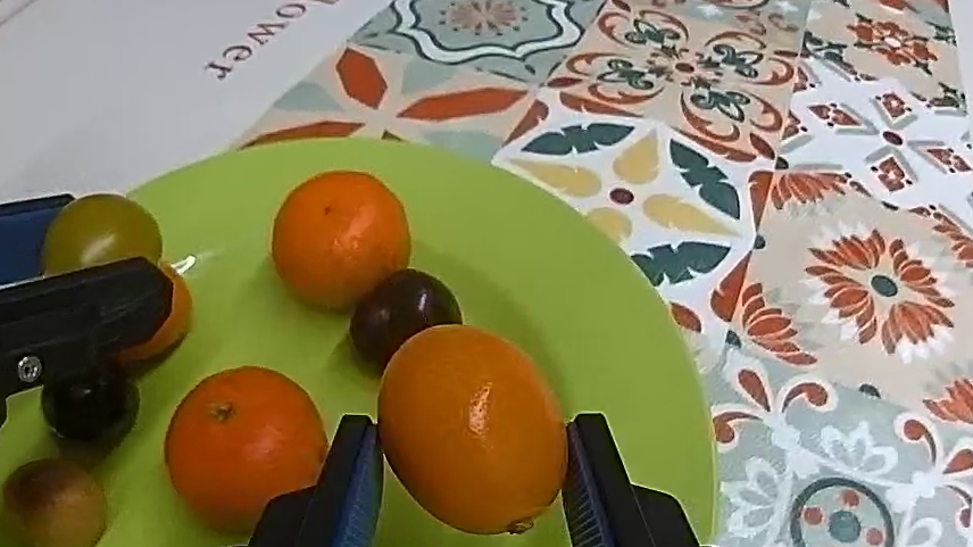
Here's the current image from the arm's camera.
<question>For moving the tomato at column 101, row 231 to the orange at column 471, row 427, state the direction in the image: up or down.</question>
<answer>down</answer>
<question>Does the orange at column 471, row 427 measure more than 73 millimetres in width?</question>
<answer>nope</answer>
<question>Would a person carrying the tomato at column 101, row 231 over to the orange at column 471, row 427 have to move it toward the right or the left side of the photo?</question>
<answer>right</answer>
